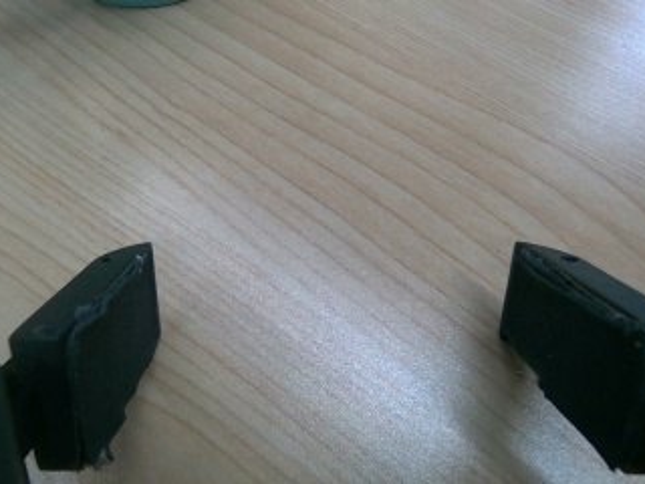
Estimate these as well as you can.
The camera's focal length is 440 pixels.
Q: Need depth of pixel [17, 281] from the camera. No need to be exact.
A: 104 millimeters
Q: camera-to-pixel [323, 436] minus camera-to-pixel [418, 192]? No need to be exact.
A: -31 millimeters
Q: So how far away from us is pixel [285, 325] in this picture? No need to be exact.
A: 103 millimeters
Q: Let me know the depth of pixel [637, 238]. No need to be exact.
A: 119 millimeters
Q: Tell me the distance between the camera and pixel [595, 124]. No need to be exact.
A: 139 millimeters
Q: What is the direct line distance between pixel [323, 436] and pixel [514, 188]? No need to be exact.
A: 84 millimeters
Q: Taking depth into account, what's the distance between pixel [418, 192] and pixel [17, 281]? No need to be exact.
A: 107 millimeters
